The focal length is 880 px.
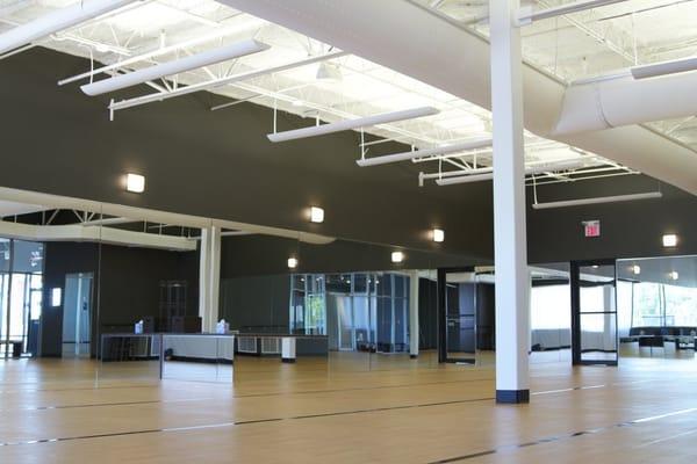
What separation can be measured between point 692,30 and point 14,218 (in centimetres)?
863

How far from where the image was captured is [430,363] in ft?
57.5

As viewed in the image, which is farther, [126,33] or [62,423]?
[126,33]

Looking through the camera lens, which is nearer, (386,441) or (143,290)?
(386,441)

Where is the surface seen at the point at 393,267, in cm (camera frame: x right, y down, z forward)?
(84, 66, 1653)

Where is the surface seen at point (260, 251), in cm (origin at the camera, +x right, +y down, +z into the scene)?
(-136, 30, 1364)

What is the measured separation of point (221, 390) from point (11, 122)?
3.96 meters

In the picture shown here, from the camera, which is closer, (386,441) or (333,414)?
(386,441)

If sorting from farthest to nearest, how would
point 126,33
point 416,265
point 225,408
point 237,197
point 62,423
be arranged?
point 416,265, point 237,197, point 126,33, point 225,408, point 62,423

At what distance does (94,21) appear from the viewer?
1002cm

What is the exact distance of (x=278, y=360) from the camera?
13.9 meters

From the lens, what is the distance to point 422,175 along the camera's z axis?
672 inches

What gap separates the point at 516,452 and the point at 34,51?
811 centimetres

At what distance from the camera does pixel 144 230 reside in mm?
11953

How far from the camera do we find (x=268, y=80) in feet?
41.7

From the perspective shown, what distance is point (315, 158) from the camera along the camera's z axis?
14.6 metres

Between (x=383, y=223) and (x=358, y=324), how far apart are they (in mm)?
2023

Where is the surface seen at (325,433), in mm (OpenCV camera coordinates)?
(-147, 1308, 5723)

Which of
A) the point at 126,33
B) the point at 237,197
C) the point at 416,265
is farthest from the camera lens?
the point at 416,265

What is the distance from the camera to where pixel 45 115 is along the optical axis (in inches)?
418

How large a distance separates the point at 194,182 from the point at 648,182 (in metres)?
10.4

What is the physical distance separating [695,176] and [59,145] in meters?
9.63

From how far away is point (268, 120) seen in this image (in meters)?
13.7
